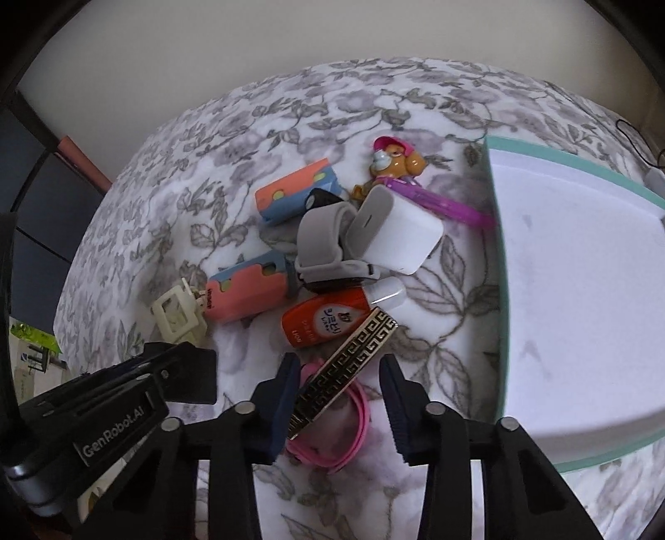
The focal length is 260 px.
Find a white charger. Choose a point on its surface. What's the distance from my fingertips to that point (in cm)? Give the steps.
Where the fingertips would meet: at (339, 363), depth: about 12.9 cm
White charger: at (391, 233), depth: about 12.5 cm
Forward = object depth - fingertip depth = 12.5 - 12.9 = -0.4 cm
Right of the fingertips: about 2.6 cm
Down from the fingertips: about -6.7 cm
Straight-line distance = sqrt(forward^2 + right^2 + down^2) = sqrt((-0.4)^2 + 2.6^2 + (-6.7)^2) = 7.2 cm
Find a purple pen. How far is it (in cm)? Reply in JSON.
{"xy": [444, 207], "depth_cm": 14.4}
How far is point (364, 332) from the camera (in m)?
0.12
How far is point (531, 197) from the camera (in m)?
0.15
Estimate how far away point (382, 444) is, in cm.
12.7
